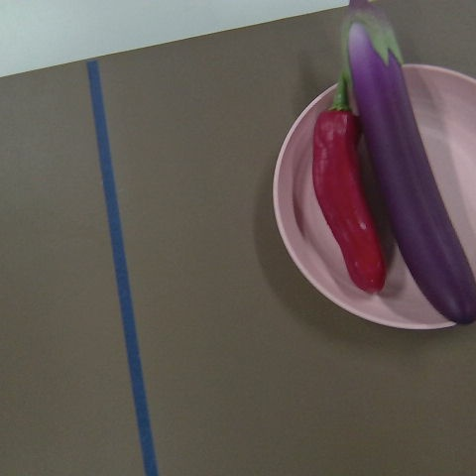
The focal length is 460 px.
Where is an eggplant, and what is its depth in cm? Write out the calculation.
Position in the image: (424, 233)
Endpoints: (375, 173), (426, 156)
Span in the image = √((426 − 375)² + (173 − 156)²) = 54 px
Actual span ≈ 3.8 cm
Distance = focal length × actual span ÷ span in the image = 460 × 3.8 ÷ 54 = 32.4 cm
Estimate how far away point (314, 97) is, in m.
0.38
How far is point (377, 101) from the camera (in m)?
0.32
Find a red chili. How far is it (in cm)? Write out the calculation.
Position in the image: (340, 197)
Endpoints: (328, 109), (361, 289)
Span in the image = √((361 − 328)² + (289 − 109)²) = 183 px
Actual span ≈ 13.5 cm
Distance = focal length × actual span ÷ span in the image = 460 × 13.5 ÷ 183 = 33.9 cm
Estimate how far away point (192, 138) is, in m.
0.39
